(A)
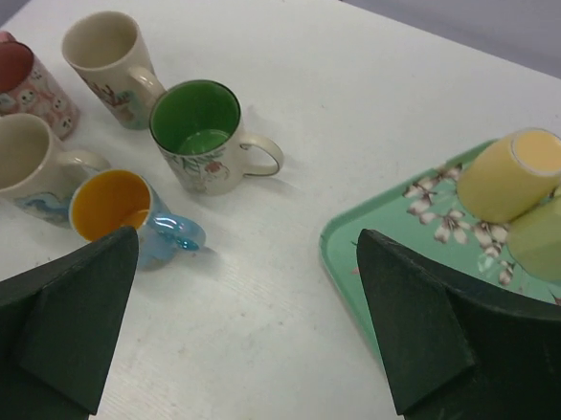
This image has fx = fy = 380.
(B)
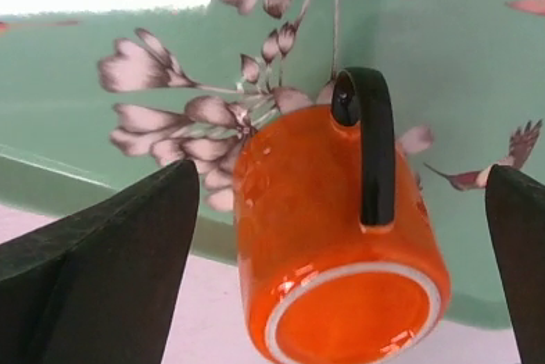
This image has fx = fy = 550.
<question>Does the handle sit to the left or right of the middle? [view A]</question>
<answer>left</answer>
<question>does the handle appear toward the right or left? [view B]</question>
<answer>right</answer>
